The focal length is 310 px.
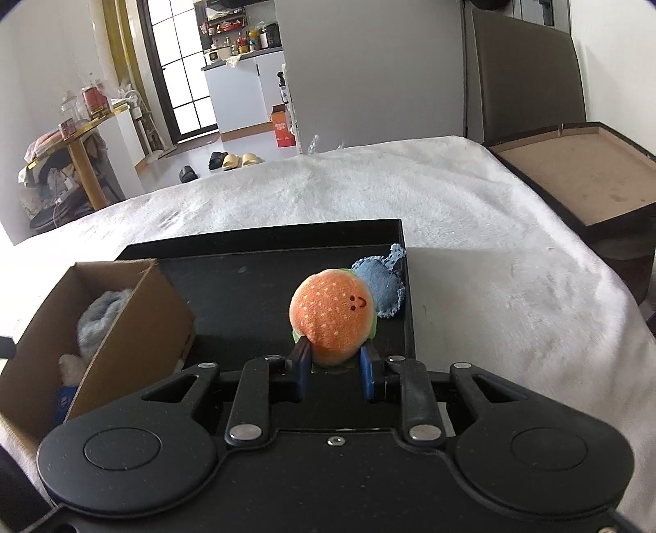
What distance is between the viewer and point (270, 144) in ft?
6.847

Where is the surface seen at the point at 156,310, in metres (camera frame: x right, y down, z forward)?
(-0.142, 0.032, 0.209)

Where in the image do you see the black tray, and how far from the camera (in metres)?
(246, 283), 0.319 metres

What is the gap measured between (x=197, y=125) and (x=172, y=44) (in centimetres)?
96.3

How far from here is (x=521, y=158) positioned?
49.6cm

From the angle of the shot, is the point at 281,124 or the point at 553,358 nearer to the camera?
the point at 553,358

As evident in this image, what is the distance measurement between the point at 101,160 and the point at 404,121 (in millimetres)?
1593

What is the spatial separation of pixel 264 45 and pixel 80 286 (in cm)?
270.1

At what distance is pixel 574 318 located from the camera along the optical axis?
213 millimetres

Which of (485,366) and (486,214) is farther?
(486,214)

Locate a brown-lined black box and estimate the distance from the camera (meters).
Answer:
(582, 185), 0.395 meters

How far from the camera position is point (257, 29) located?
6.579 ft

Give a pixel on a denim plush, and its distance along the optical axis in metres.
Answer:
(379, 287), 0.261 metres

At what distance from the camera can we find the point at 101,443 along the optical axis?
0.136ft

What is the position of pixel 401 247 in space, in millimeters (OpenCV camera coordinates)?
(58, -20, 273)

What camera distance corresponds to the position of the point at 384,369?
9.6cm

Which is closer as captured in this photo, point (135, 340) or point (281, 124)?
point (135, 340)

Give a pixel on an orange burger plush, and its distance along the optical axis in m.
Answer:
(332, 318), 0.129 m

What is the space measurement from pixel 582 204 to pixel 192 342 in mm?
568

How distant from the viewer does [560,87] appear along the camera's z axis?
0.532 m

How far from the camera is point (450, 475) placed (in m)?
0.043
